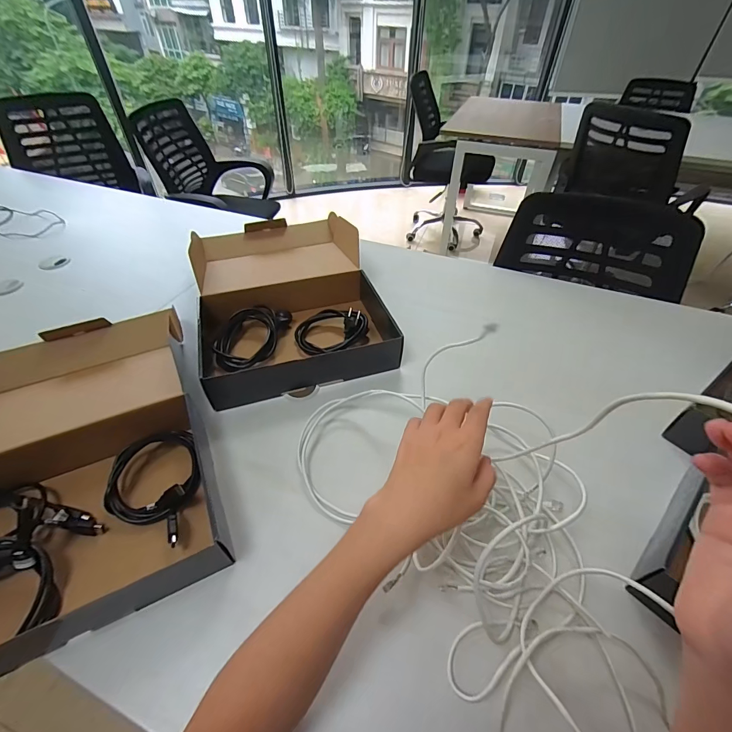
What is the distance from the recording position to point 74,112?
1516 millimetres

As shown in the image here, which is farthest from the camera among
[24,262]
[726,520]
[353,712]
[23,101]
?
[23,101]

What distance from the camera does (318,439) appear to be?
22.36 inches

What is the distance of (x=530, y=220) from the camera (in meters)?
0.900

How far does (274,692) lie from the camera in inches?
11.01

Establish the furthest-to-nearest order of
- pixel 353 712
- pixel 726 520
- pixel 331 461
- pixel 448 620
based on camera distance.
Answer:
pixel 331 461, pixel 448 620, pixel 353 712, pixel 726 520

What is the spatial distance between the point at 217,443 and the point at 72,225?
0.946m

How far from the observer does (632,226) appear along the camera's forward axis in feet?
2.856

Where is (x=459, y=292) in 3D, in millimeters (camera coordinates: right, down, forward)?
(227, -178, 876)

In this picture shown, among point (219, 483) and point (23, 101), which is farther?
point (23, 101)

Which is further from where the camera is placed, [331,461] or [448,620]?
[331,461]

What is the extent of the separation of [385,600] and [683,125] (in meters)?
1.797

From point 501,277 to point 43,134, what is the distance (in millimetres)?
1945

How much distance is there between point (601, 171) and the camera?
158.6 cm

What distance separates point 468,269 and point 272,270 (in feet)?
1.656

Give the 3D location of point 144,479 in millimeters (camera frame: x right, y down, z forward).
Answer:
(-322, 165, 526)

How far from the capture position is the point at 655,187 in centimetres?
148.4

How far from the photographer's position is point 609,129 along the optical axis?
1.421m

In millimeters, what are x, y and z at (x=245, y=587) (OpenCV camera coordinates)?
(-146, 268, 438)

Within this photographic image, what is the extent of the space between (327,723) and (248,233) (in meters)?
0.930

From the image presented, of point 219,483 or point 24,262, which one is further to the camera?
point 24,262

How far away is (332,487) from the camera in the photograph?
53.9cm

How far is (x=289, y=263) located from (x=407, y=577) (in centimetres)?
69.0
